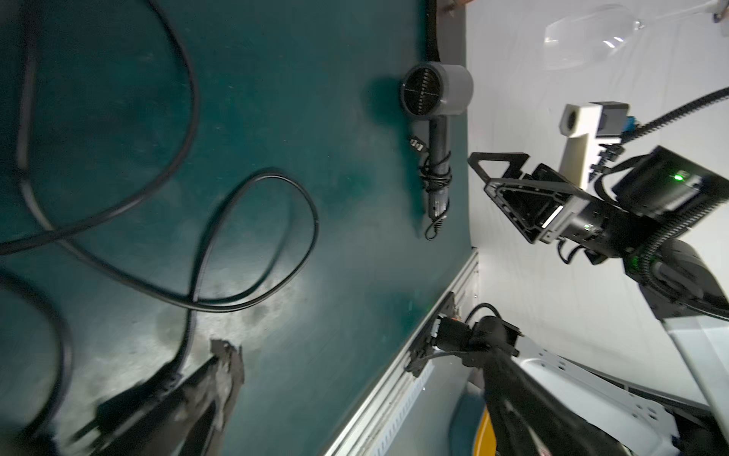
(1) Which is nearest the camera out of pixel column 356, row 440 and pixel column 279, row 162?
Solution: Pixel column 279, row 162 is closer.
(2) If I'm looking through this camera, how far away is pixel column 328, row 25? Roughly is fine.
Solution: The depth is 0.27 m.
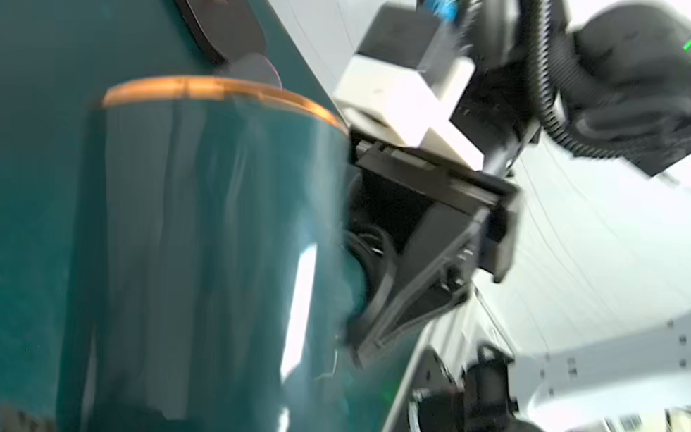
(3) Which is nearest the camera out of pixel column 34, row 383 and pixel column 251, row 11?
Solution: Pixel column 34, row 383 is closer.
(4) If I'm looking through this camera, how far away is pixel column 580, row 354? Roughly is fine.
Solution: The depth is 0.52 m.
